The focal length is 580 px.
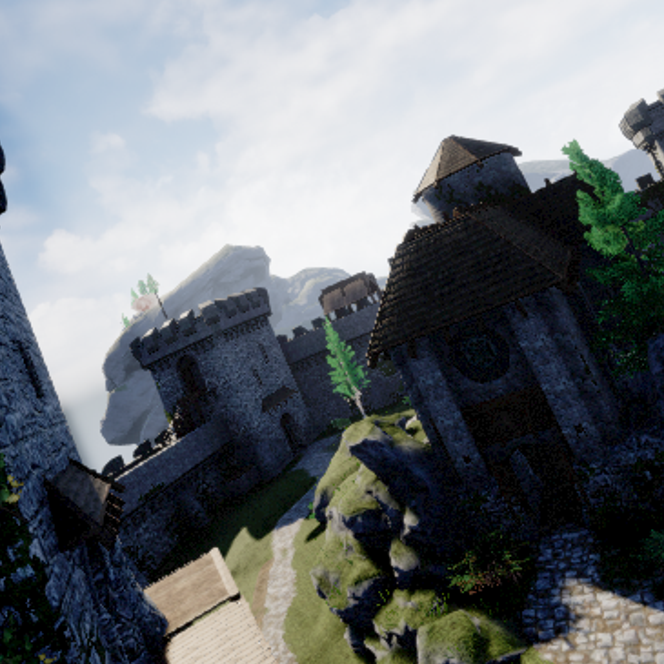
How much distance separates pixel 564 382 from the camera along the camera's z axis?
1936 centimetres

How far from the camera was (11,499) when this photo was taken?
962 centimetres

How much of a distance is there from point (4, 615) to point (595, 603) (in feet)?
47.5

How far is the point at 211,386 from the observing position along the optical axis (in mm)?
58464

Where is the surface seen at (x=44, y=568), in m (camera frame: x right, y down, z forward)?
(-4.68, 3.73, 10.00)

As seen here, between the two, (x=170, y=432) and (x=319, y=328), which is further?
(x=319, y=328)

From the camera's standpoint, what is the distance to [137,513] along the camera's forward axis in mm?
46706

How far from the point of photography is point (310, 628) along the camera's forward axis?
1060 inches

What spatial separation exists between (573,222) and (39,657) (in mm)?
27768

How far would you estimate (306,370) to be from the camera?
70.3 meters

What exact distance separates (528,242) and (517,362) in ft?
15.5

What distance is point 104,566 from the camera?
15822 mm

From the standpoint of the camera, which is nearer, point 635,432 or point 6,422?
point 6,422

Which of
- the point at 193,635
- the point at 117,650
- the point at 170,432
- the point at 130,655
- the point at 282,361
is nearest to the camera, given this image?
the point at 117,650

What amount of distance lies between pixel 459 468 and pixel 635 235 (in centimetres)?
1035

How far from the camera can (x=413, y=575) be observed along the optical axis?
2063 centimetres

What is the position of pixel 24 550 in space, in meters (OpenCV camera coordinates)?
(-4.88, 3.36, 9.69)

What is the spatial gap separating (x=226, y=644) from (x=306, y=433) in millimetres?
48279

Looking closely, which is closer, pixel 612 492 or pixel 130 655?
pixel 130 655

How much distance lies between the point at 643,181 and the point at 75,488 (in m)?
57.8

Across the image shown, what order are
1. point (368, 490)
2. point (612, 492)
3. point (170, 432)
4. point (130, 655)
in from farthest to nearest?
1. point (170, 432)
2. point (368, 490)
3. point (612, 492)
4. point (130, 655)

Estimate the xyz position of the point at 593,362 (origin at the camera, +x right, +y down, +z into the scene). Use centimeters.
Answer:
(890, 87, 2084)

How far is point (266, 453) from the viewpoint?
57.0 meters
